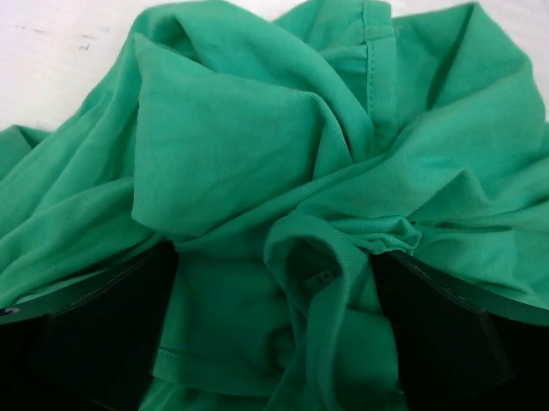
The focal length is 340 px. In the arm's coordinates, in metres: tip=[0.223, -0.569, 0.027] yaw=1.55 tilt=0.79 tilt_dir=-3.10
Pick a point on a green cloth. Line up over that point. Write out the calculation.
Green cloth: pixel (322, 137)
Going straight down, the gripper lands at: (272, 249)
Offset right in the image ≈ 0.019 m
Offset up in the image ≈ 0.045 m
Image right, in the arm's axes = (cos(yaw), sin(yaw)) = (cos(1.55), sin(1.55)) = (0.021, 1.000)
Image up, in the arm's axes = (-sin(yaw), cos(yaw)) = (-1.000, 0.021)
Move = offset right × image right + offset up × image up = 0.019 × (0.021, 1.000) + 0.045 × (-1.000, 0.021) = (-0.045, 0.020) m
New position = tip + move = (0.223, -0.569) + (-0.045, 0.020) = (0.178, -0.549) m
Distance to move = √((-0.045)² + 0.020²) = 0.049 m
Lined up before the move (within 0.02 m)? 0.049 ≥ 0.02, so no
